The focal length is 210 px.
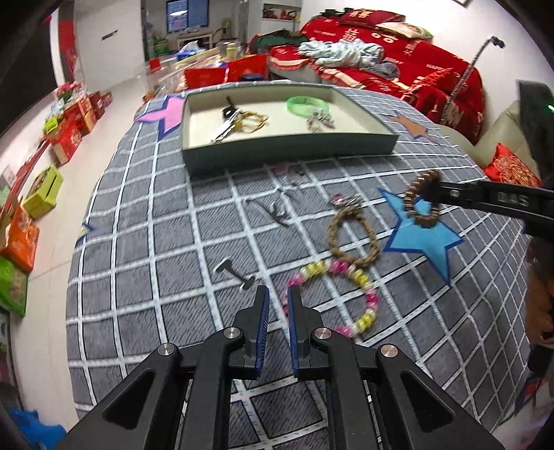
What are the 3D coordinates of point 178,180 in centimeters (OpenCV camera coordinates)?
(-10.8, -6.0, 20.6)

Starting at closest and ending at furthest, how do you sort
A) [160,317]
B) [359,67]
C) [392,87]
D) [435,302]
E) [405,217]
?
[160,317]
[435,302]
[405,217]
[392,87]
[359,67]

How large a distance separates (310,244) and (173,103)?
416mm

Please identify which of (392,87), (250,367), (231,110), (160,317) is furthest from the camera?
(392,87)

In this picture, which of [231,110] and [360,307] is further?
[231,110]

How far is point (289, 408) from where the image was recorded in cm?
10.4

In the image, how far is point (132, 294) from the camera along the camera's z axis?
5.33 inches

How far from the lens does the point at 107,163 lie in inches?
42.78

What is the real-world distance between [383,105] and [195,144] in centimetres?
48.1

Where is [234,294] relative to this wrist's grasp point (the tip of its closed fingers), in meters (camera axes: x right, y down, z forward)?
(-0.032, 0.006, 0.016)

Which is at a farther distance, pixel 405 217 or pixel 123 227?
pixel 405 217

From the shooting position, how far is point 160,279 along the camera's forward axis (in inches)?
5.75

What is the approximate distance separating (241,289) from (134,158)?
0.240m

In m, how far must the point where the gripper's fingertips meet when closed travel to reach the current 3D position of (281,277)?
0.027

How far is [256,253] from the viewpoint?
0.546ft

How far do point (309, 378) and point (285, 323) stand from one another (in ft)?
0.239

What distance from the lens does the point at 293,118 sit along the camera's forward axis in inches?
11.79

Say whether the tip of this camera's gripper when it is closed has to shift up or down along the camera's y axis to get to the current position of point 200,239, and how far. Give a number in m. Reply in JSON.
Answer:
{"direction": "up", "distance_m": 0.033}

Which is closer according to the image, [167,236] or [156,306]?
[156,306]

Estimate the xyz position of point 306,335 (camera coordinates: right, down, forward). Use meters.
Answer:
(0.011, 0.040, 0.079)

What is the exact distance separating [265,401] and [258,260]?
0.103 meters

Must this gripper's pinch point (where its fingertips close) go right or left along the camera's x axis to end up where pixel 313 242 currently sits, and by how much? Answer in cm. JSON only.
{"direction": "right", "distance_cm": 2.9}

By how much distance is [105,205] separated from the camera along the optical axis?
18.2cm

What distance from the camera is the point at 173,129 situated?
0.273 meters

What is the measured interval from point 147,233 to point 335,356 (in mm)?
178

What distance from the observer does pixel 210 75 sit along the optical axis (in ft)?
1.878

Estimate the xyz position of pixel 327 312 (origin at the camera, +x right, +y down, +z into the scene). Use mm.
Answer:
(34, 54, 144)
